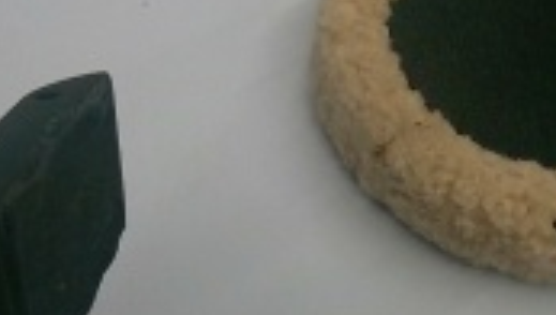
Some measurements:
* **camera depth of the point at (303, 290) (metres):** 0.176
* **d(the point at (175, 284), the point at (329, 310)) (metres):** 0.039
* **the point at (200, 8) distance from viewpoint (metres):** 0.233
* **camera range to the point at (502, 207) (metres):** 0.164
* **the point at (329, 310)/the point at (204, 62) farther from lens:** point at (204, 62)
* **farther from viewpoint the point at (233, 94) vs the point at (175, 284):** point at (233, 94)
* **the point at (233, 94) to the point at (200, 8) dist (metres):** 0.039
